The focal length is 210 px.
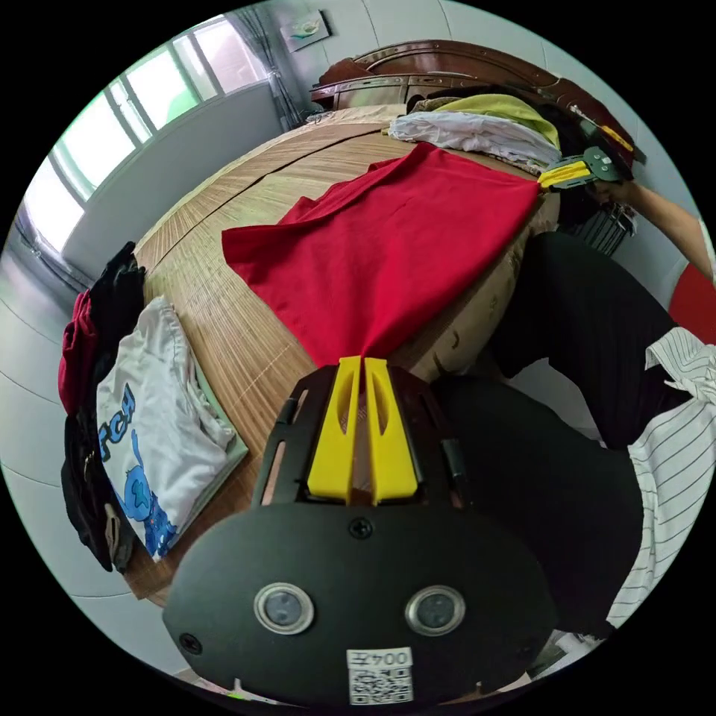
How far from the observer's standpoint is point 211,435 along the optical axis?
0.184 metres

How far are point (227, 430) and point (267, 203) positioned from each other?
1.665 ft

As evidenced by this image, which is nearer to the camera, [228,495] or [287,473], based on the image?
[287,473]

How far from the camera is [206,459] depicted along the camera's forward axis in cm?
16.9

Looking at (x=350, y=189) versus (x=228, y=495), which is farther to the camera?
(x=350, y=189)

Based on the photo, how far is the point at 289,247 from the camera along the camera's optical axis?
288 millimetres

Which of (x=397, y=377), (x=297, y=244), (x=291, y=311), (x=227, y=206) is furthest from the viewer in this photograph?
(x=227, y=206)

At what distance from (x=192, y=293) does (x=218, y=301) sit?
10.7 cm

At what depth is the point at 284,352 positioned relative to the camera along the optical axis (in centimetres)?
23.0

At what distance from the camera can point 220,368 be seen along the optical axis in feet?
0.796

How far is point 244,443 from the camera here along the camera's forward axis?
194mm

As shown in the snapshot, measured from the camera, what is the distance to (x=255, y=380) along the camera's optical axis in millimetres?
225

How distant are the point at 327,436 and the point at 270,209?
1.709 feet

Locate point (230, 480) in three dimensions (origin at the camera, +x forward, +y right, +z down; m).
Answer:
(0.188, -0.147, 0.131)

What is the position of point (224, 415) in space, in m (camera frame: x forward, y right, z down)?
(0.213, -0.160, 0.059)

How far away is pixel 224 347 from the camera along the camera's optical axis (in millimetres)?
253

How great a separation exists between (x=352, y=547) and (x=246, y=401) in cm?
21.9

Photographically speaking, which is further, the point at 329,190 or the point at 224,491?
the point at 329,190

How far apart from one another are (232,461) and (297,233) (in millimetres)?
331

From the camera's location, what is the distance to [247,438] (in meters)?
0.202

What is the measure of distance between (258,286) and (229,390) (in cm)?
15.6

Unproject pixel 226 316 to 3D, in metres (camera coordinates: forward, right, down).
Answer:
(0.273, -0.201, -0.071)

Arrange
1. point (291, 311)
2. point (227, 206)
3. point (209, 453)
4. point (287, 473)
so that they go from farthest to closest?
1. point (227, 206)
2. point (291, 311)
3. point (209, 453)
4. point (287, 473)
